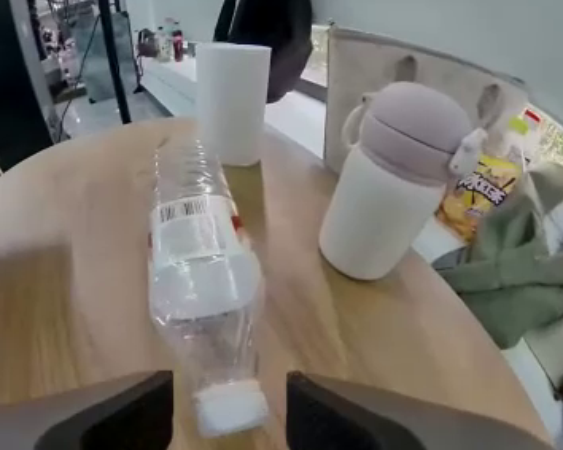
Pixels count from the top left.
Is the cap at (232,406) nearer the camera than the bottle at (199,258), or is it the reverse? the cap
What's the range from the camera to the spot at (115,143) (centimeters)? 30.5 centimetres
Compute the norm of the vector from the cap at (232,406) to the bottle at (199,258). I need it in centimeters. 6.4 centimetres
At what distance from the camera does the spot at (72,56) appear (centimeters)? 174.2 centimetres
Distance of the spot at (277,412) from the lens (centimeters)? 11.1 centimetres
